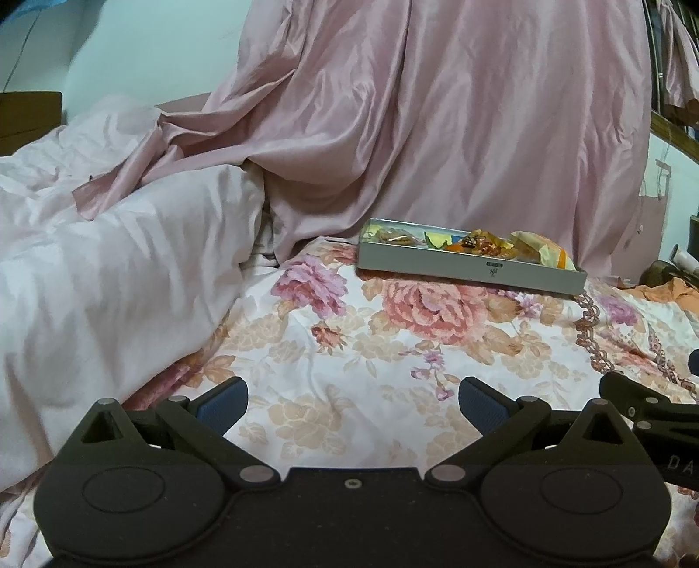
From the camera, how far is the rumpled pale pink duvet near x=109, y=262? I need it in centimeters. Format: JSON -> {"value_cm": 19.9}
From the camera, how far is point x=148, y=178? I need it in centimeters. Format: JSON -> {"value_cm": 38.2}
From the camera, how far is the floral bedsheet near x=350, y=350? I need it in centimeters. Format: JSON -> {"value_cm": 38.0}
From the camera, how far is point x=375, y=32? I need it in centimeters. Format: JSON -> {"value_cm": 52.5}
From the camera, how far is point x=316, y=349? I need it in centimeters. Format: JSON -> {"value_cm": 37.2}
